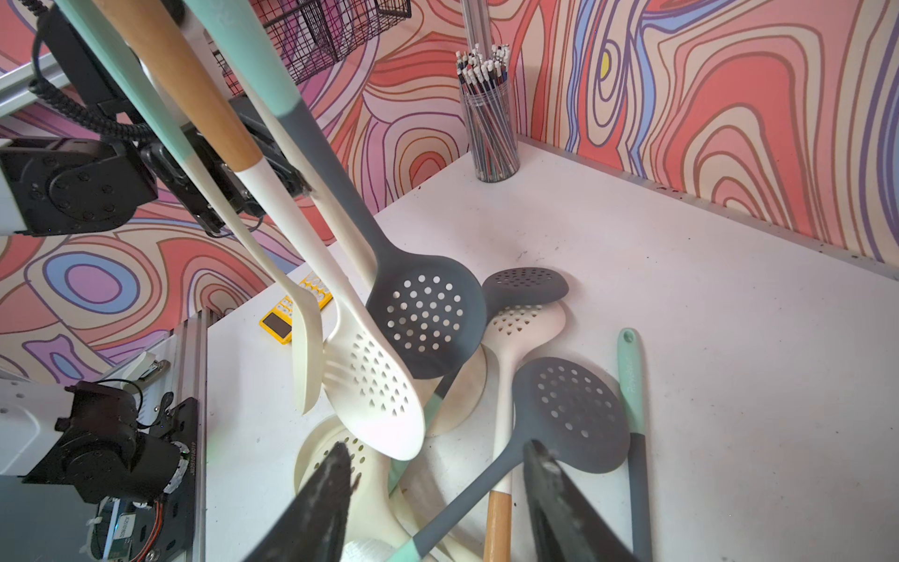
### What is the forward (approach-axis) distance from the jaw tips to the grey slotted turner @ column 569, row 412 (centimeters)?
12.9

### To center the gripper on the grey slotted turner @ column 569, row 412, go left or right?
right

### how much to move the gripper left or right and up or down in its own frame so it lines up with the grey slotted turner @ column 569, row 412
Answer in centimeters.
11.3 to the right, 12.4 down

